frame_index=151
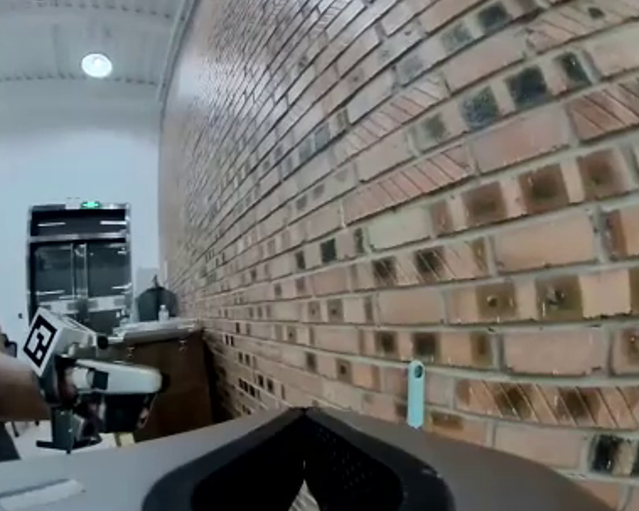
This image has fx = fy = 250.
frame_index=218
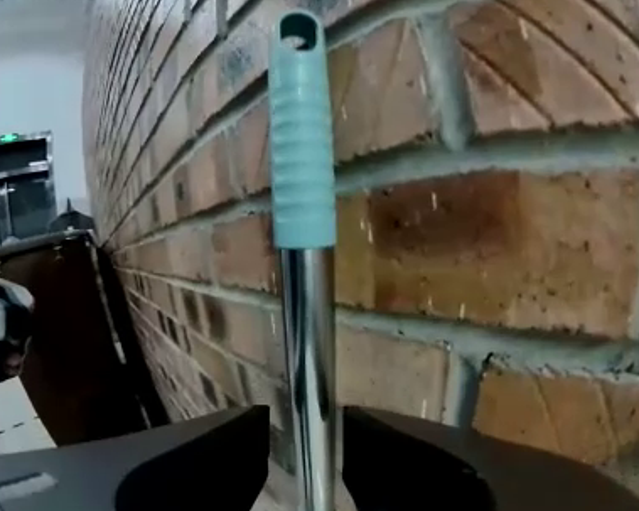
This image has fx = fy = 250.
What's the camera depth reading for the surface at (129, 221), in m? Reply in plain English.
From where the picture was taken, the surface at (129, 221) is about 0.458 m away.
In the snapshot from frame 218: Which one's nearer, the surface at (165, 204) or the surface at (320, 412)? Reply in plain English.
Of the surface at (165, 204) and the surface at (320, 412), the shallower in depth is the surface at (320, 412).
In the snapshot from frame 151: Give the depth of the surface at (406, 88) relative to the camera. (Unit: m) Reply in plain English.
The camera sees the surface at (406, 88) at a depth of 0.361 m.
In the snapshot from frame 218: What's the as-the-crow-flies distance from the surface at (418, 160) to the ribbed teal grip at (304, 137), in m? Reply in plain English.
The direct distance between the surface at (418, 160) and the ribbed teal grip at (304, 137) works out to 0.041 m.
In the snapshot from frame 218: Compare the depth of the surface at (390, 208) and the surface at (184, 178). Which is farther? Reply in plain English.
Of the pair the surface at (390, 208) and the surface at (184, 178), the one farther out is the surface at (184, 178).
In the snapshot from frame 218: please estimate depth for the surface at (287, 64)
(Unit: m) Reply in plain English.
The z-distance from the camera to the surface at (287, 64) is 0.089 m.
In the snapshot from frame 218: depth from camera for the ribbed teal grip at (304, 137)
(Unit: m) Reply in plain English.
The camera sees the ribbed teal grip at (304, 137) at a depth of 0.091 m.
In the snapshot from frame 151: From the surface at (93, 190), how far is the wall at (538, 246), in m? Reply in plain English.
Straight-line distance, the surface at (93, 190) to the wall at (538, 246): 5.861 m.
